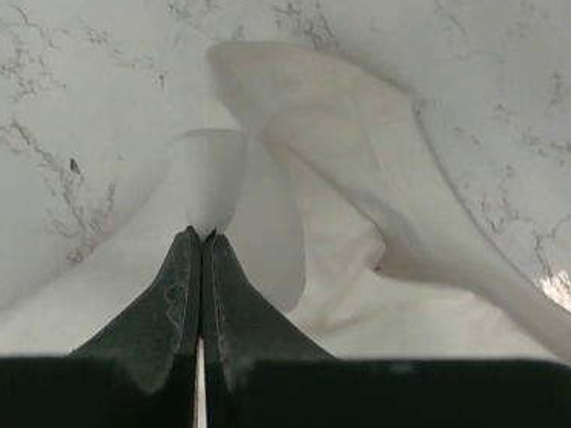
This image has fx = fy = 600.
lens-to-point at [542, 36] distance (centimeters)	33.0
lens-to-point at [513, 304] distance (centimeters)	33.0
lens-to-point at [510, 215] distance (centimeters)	33.3
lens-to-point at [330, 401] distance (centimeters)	3.4
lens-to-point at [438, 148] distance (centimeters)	34.6
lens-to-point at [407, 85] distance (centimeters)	35.2
